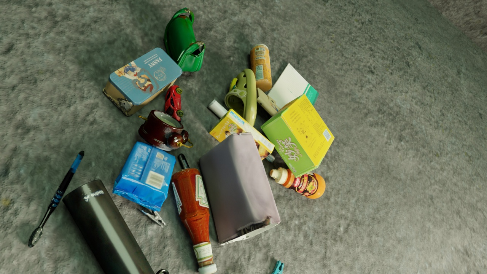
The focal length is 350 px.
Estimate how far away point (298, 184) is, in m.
0.86
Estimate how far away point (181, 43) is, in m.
0.83
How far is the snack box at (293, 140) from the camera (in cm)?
91.3
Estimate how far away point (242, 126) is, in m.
0.82
